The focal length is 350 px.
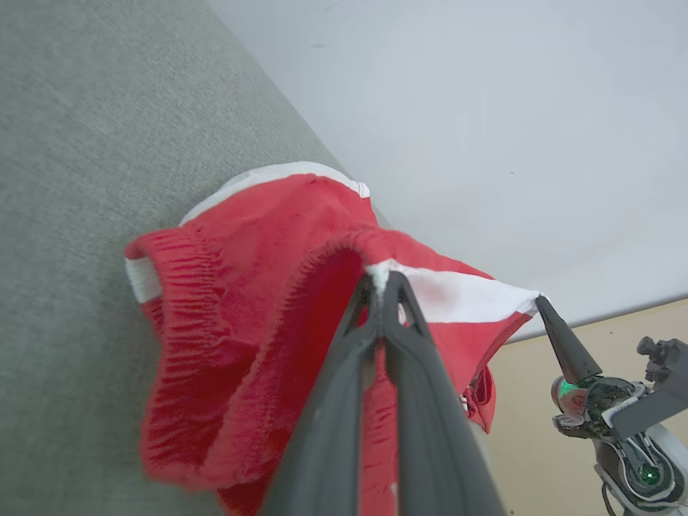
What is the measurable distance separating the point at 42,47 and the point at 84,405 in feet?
0.444

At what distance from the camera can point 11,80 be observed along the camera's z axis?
0.401 ft

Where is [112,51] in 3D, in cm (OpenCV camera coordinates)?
(-11.1, -9.9, 16.8)

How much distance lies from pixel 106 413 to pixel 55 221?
0.067 meters

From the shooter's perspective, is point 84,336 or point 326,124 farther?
point 326,124

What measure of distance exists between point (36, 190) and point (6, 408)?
0.069 m

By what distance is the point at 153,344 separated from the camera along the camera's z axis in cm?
14.2

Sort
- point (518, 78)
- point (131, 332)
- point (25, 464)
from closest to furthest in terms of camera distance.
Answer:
point (25, 464) < point (131, 332) < point (518, 78)

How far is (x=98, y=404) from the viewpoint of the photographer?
0.120 m

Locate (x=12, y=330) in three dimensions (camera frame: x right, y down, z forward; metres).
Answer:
(-0.096, 0.021, 0.105)

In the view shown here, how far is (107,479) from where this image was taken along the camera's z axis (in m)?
0.116

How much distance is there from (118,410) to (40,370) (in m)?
0.028

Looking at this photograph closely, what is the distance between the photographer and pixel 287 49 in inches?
17.86

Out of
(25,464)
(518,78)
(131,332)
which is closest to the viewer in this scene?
(25,464)

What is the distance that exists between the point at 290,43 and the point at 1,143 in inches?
16.29

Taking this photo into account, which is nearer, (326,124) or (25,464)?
(25,464)

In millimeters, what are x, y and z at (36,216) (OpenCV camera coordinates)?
(-101, -14, 118)

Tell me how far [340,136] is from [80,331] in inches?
19.87

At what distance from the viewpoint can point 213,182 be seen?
0.205 meters

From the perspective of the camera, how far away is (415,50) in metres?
0.457

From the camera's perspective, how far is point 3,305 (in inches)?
4.10

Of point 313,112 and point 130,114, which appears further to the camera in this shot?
point 313,112

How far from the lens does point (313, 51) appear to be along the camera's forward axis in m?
0.458
